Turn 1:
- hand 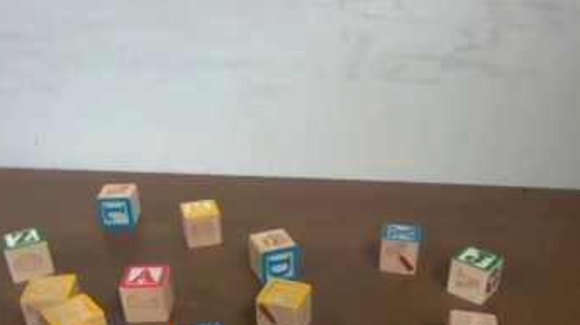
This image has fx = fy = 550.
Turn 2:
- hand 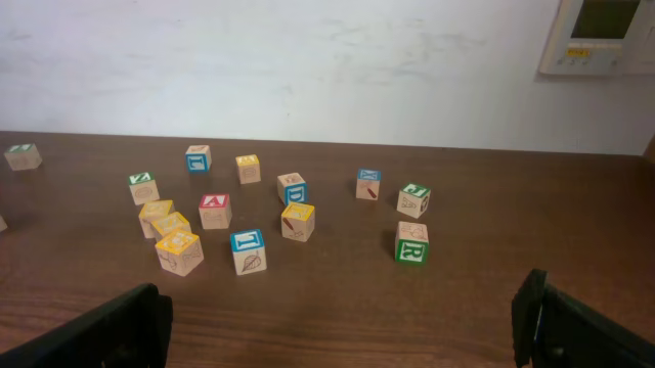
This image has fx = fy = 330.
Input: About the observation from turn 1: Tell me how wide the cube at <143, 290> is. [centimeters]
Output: 3.5 cm, roughly.
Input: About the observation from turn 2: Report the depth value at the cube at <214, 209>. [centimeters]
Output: Its depth is about 38.3 cm.
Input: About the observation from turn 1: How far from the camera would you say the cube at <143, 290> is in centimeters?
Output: The cube at <143, 290> sits about 38.3 cm away.
